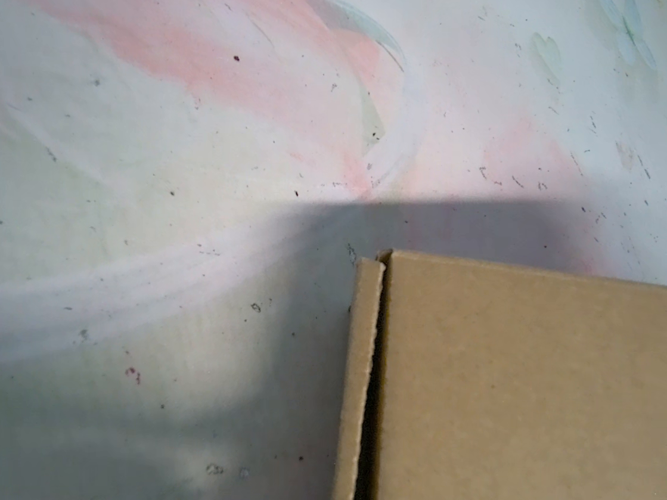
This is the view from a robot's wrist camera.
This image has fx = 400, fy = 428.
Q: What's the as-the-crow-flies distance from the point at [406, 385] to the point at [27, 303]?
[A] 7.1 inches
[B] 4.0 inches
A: B
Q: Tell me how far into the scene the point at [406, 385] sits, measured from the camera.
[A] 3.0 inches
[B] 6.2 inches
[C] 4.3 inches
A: C
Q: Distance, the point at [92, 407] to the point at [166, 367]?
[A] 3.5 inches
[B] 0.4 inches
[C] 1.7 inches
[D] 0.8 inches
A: D
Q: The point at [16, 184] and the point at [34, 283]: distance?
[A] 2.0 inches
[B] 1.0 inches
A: B
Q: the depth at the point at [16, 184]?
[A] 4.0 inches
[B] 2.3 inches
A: A
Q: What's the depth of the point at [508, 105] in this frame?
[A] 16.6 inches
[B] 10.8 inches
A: B
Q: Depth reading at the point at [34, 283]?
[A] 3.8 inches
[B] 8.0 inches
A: A
